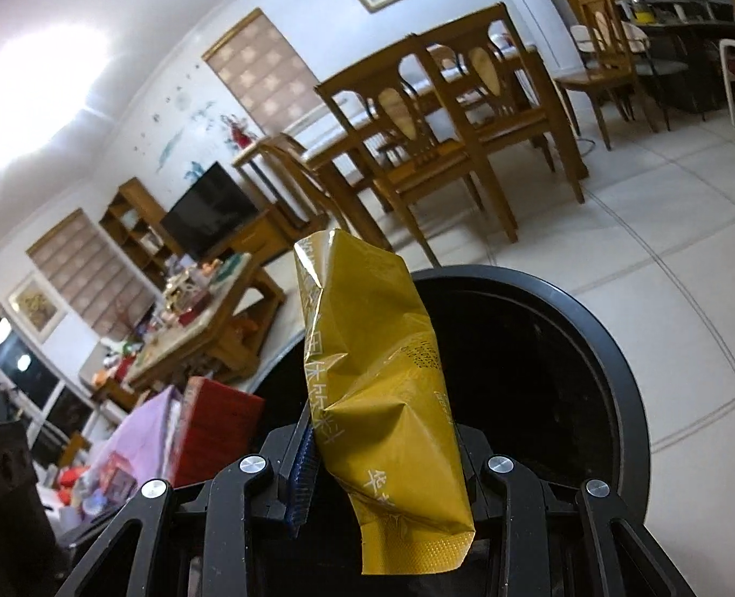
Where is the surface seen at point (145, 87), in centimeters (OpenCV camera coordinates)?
(-264.1, -260.1, 274.8)

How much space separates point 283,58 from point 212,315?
8.875 feet

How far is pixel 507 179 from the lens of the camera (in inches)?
77.28

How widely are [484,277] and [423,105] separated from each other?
1.314 m

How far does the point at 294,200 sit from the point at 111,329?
277.2cm

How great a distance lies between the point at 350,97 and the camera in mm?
2896

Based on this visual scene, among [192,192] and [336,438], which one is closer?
[336,438]

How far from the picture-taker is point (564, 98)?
1.857 metres

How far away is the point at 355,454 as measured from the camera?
87 millimetres

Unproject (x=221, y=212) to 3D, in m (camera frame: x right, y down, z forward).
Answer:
(-1.604, -0.969, 3.364)

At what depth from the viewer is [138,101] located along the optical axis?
9.327ft

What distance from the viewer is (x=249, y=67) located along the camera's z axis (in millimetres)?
2742

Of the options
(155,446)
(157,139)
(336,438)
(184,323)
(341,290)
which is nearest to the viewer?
(336,438)

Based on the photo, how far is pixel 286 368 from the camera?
27.8 centimetres

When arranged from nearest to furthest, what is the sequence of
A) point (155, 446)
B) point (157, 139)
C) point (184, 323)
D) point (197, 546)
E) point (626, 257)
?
point (197, 546), point (155, 446), point (626, 257), point (184, 323), point (157, 139)

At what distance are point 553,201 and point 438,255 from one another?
2.315 ft

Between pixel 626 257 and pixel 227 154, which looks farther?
pixel 227 154

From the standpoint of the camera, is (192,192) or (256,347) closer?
(256,347)

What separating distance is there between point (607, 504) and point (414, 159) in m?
1.422

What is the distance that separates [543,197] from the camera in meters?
1.595

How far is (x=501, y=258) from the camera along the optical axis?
1.433m

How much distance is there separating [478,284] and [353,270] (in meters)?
0.120

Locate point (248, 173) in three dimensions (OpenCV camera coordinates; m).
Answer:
(-1.213, -1.299, 3.112)
